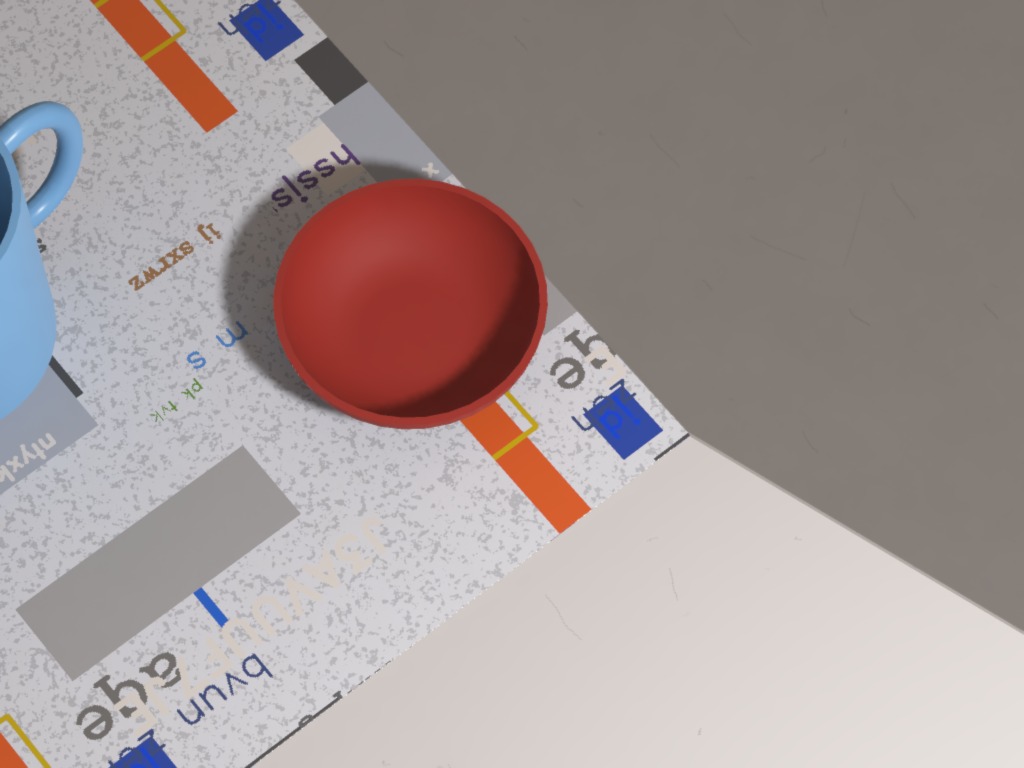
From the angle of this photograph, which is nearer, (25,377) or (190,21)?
(25,377)

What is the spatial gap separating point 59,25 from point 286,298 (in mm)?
165

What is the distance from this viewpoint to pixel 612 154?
7.706 ft

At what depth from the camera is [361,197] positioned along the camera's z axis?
1247 mm

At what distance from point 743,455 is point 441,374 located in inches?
40.38

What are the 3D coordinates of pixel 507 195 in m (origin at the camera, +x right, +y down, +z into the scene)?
(-0.003, -0.134, 2.334)

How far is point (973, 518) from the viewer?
223.3 centimetres

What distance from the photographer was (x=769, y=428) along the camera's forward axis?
2.260 metres

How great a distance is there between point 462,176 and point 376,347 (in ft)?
3.610

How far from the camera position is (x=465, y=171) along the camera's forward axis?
7.685 ft

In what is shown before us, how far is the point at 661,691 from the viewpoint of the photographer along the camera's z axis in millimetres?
1196

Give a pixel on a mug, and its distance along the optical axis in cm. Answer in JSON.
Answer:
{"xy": [21, 252], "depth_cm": 117.1}

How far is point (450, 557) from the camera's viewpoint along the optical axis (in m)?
1.217

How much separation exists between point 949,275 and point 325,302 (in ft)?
3.688

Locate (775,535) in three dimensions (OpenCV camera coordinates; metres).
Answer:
(0.098, 0.056, 1.222)

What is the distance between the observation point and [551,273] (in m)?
2.309

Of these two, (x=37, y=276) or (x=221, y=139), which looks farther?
(x=221, y=139)
